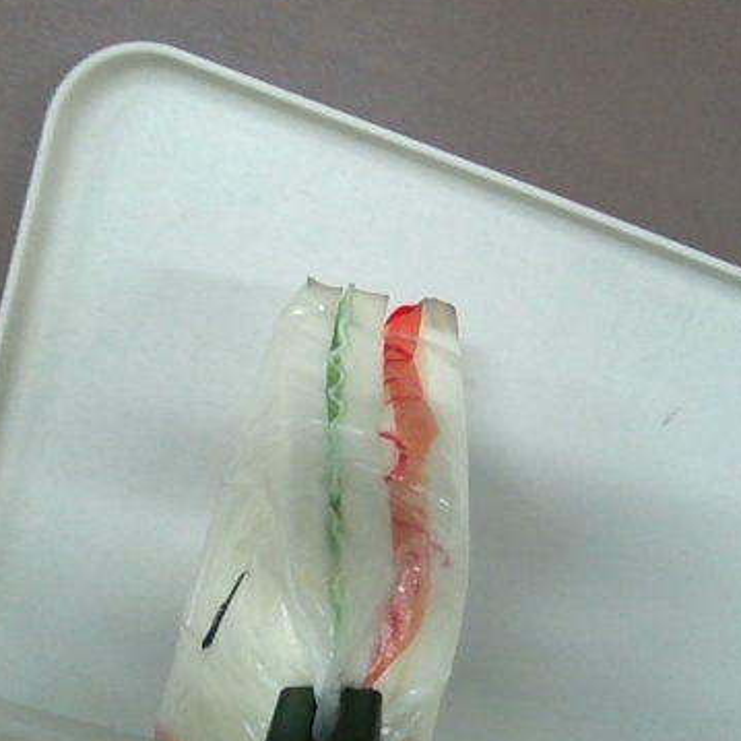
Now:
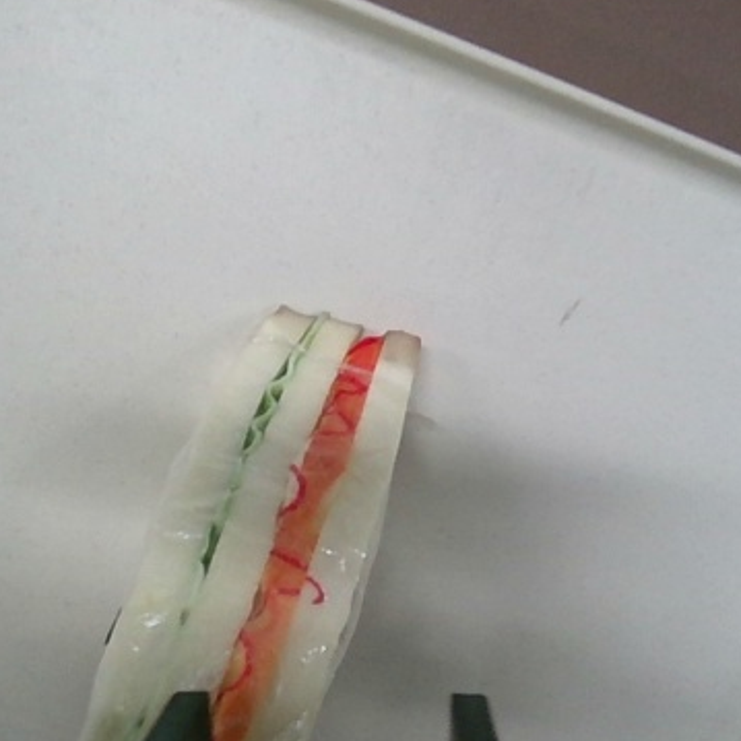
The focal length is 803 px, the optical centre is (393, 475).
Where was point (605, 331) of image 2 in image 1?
[698, 432]
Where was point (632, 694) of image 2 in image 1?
[707, 734]
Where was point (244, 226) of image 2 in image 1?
hidden
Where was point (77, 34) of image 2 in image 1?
[297, 199]
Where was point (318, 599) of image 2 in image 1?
moved
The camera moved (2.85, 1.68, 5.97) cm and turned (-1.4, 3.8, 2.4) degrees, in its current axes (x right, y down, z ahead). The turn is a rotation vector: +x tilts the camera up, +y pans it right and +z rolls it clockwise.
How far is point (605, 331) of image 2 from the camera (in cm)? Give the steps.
In image 1: (698, 432)
Lens distortion: small
With the camera's turn undone = (698, 432) rotated by (1.4, -3.8, -2.4) degrees = (637, 402)
Parallax in y = 402 - 331 = 71 px
Pixels from centre = 402 - 475 = -73 px
Depth = (focal length * move down - pixels from centre * move ahead) / parallax = (803 * 1.68 - (-73) * 5.97) / 71 = (1349.04 - (-435.81)) / 71 = 1784.85 / 71 = 25.1 cm
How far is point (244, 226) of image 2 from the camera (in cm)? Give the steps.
In image 1: hidden, so can't triangulate
Estimated depth ≈ 22.8 cm
